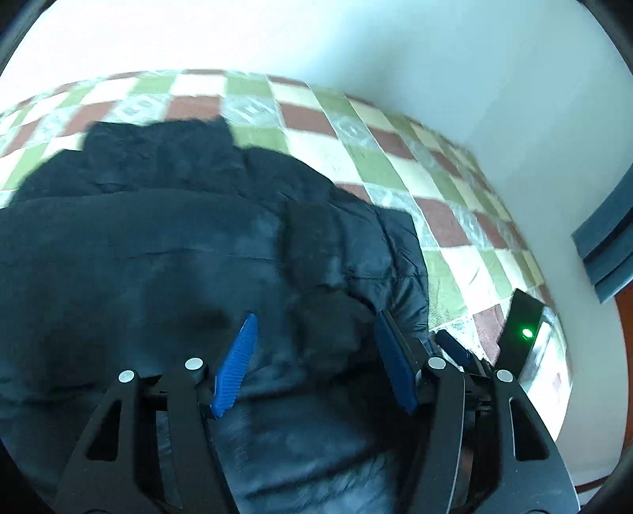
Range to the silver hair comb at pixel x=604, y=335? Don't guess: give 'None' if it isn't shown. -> None
Check whether the distance from the camera to the large black quilted jacket at pixel x=166, y=253 is below 0.07 m. Write 1 for yes and 0 for no. Don't guess: give 'None' if it isn't shown. -> 0
